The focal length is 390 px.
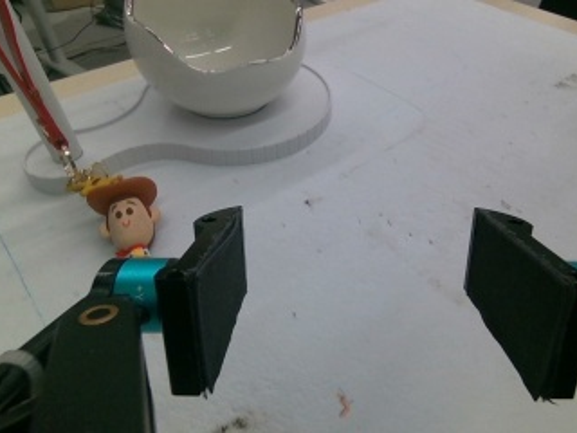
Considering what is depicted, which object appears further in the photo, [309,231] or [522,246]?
[309,231]

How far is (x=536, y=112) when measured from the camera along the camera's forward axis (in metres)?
0.363

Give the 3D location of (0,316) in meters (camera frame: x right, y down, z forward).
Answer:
(-0.154, 0.054, 0.221)

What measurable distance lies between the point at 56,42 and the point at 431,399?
2.099 meters

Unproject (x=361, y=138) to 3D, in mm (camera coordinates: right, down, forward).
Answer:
(63, -67, 332)

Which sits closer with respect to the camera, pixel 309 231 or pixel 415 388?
pixel 415 388

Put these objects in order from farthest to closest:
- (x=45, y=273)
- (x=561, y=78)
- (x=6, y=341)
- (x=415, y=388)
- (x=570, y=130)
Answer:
(x=561, y=78), (x=570, y=130), (x=45, y=273), (x=6, y=341), (x=415, y=388)

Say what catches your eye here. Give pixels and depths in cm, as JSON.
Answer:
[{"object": "small cowboy-doll keychain", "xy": [130, 215], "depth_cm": 23.9}, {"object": "white eggshell-shaped bowl", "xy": [217, 55], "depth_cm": 34.9}]

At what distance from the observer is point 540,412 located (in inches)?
7.07

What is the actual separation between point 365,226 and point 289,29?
0.565 ft

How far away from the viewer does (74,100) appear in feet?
1.230

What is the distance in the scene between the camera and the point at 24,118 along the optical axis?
1.166 feet

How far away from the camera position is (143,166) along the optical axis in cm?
30.6

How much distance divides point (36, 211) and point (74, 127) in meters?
0.092

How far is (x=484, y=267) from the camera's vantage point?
93 mm

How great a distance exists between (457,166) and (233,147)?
17.8 centimetres

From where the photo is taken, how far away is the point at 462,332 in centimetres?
20.9

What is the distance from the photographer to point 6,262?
24.7 centimetres
